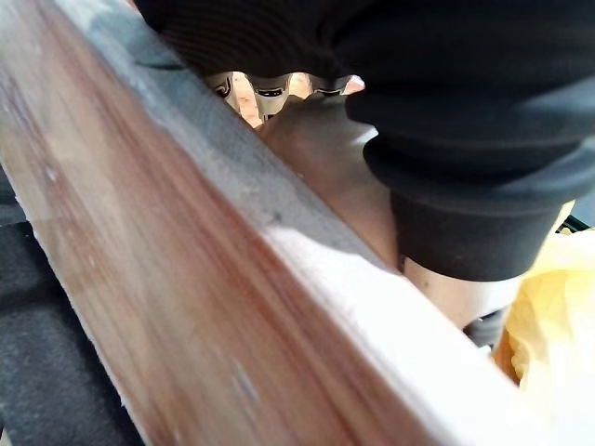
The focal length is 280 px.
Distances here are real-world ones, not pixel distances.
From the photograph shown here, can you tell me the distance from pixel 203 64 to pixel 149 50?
17mm

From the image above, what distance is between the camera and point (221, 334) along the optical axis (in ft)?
0.23

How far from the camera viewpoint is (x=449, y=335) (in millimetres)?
48

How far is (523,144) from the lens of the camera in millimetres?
46

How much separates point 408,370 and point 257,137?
54 mm

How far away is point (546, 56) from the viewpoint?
0.04 m

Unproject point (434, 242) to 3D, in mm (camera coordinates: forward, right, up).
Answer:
(63, 29, -3)

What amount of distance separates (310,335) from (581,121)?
0.184 ft

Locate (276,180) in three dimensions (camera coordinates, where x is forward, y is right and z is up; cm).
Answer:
(5.8, -0.6, 1.0)

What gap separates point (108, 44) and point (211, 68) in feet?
0.09

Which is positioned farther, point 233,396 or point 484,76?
point 233,396

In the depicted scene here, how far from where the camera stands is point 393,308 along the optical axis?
4.7 centimetres

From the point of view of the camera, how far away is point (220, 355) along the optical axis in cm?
7.6

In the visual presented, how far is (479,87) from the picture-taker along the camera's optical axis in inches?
1.72

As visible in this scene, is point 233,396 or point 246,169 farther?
point 233,396

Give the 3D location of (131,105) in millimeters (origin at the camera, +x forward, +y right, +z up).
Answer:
(70, -43, 31)

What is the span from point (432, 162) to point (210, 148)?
0.152 ft

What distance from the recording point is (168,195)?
0.07 metres

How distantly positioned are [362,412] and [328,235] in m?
0.03

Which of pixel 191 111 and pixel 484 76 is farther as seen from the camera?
pixel 191 111

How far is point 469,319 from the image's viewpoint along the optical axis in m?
0.07
